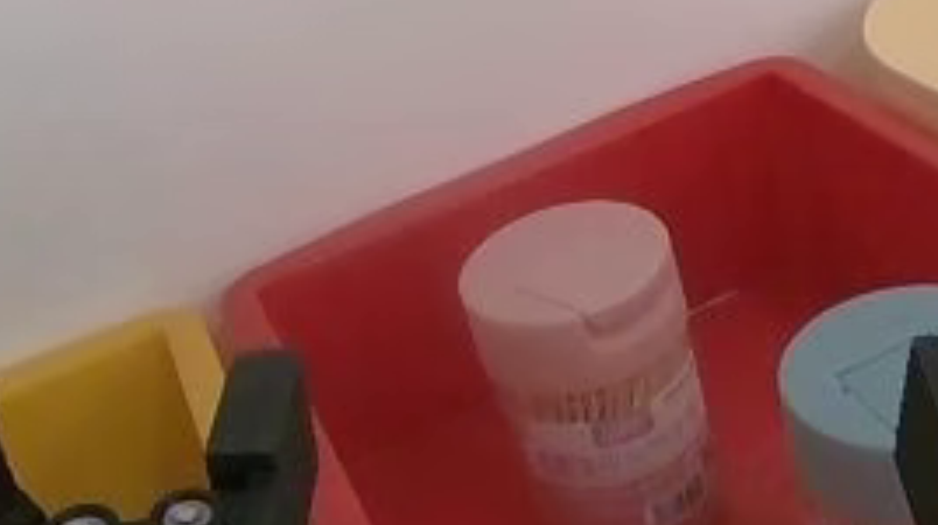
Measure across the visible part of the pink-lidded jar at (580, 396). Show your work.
Real span ≈ 4.6 cm
Edge pixels: (508, 418), (696, 362)
Span in pixels = √((696 - 508)² + (418 - 362)²) = 196 px
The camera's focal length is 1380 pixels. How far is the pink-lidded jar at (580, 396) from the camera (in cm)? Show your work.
Depth = focal length · real span / span in pixels = 1380 · 4.6 / 196 = 32.4 cm
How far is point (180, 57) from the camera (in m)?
0.346
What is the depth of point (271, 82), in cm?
35.9
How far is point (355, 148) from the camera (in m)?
0.377
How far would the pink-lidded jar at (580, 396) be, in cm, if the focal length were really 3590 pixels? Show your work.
Depth = focal length · real span / span in pixels = 3590 · 4.6 / 196 = 84.3 cm
